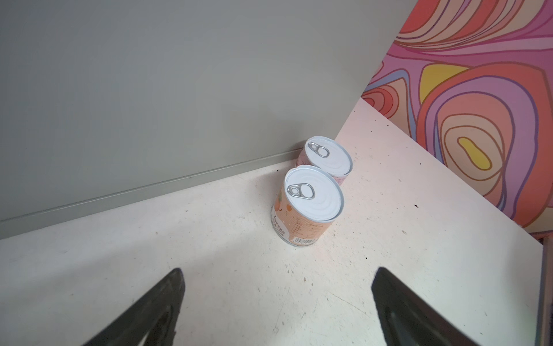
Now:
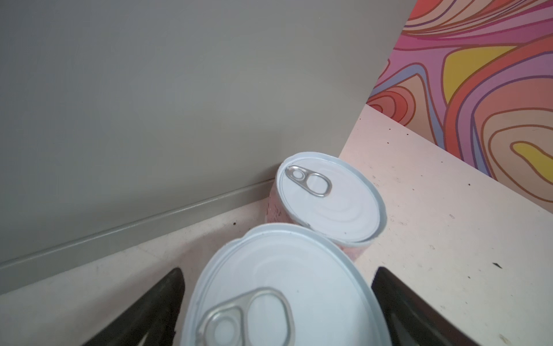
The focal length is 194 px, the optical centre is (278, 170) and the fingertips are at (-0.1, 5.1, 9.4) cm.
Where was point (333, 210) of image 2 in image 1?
[329, 163]
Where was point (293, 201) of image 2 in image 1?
[312, 158]
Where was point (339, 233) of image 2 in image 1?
[331, 172]
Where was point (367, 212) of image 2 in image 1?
[345, 164]
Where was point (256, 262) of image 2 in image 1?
[301, 176]
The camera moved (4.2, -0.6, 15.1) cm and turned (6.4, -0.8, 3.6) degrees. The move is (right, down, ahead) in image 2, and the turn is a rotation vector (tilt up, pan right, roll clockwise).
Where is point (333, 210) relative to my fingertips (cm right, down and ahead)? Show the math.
Match in image 1: (329, 163)
Lens distortion: small, but non-square pixels can throw off triangulation
Depth ≈ 11.8 cm
Right of the camera = (x - centre x) · depth / focal length = (333 - 278) · 11.8 / 194 = 3.3 cm
Down from the camera = (y - centre y) · depth / focal length = (210 - 170) · 11.8 / 194 = 2.4 cm
Offset = (right, down, depth) - fingertips = (3.3, 2.4, 11.8) - (-0.1, 5.1, 9.4) = (3.4, -2.7, 2.4) cm
Between the fingers? no
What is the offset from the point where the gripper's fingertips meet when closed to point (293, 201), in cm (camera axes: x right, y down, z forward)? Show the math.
Match in image 1: (312, 158)
Lens distortion: small, but non-square pixels can throw off triangulation
Depth ≈ 11.6 cm
Right of the camera = (x - centre x) · depth / focal length = (293 - 278) · 11.6 / 194 = 0.9 cm
Down from the camera = (y - centre y) · depth / focal length = (201 - 170) · 11.6 / 194 = 1.9 cm
Offset = (right, down, depth) - fingertips = (0.9, 1.9, 11.6) - (-0.1, 5.1, 9.4) = (1.0, -3.2, 2.2) cm
Between the fingers? no
